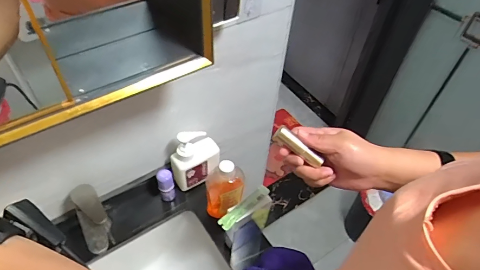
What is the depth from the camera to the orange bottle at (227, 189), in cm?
76.4
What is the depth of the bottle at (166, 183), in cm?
80.1
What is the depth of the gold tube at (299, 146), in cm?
46.9
